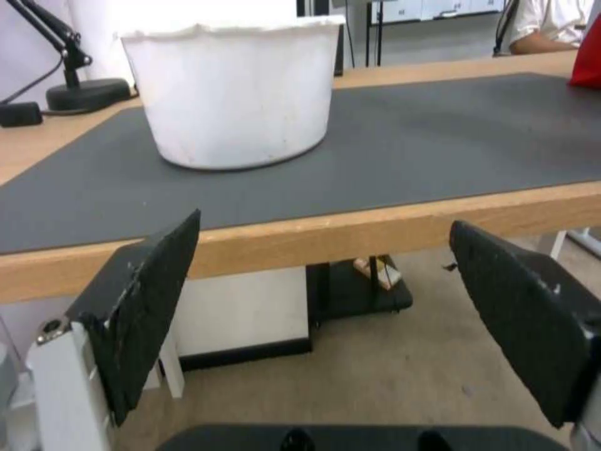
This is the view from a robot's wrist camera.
<question>How long is the white bowl at its longest point?</question>
<answer>roughly 19 centimetres</answer>
<question>Need depth of the white bowl from the camera.</question>
<answer>roughly 27 centimetres</answer>
